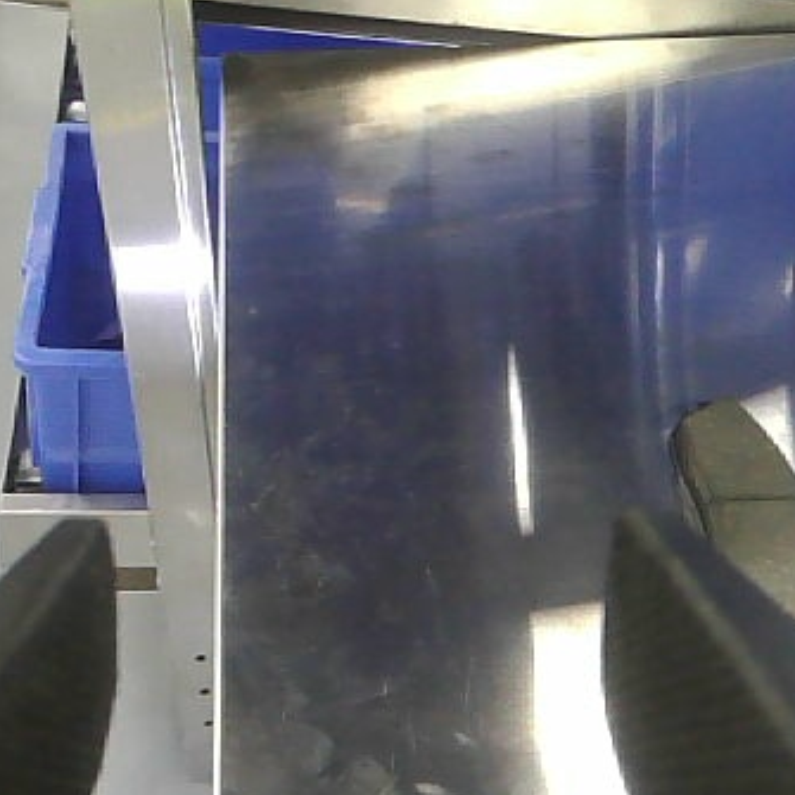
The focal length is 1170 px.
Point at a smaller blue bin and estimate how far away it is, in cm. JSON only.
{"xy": [70, 352], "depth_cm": 94.4}
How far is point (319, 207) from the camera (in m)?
0.548
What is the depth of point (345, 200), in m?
0.554
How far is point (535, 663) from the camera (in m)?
0.354
